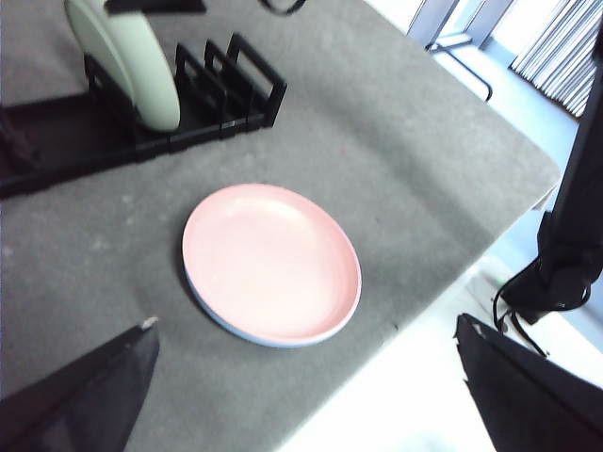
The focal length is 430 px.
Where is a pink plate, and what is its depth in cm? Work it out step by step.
Position in the image: (268, 260)
Endpoints: (184, 265), (359, 265)
Size in pixels = 359 - 184 = 175 px
Real size ≈ 19.9 cm
Distance from the camera = focal length × real size / size in pixels = 430 × 19.9 / 175 = 48.9 cm
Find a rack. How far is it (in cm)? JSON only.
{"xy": [217, 94], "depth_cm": 55.8}
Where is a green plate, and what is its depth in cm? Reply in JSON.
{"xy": [131, 57], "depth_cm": 38.5}
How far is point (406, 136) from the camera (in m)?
0.76
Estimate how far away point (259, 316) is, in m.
0.44
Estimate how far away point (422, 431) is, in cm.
44.2
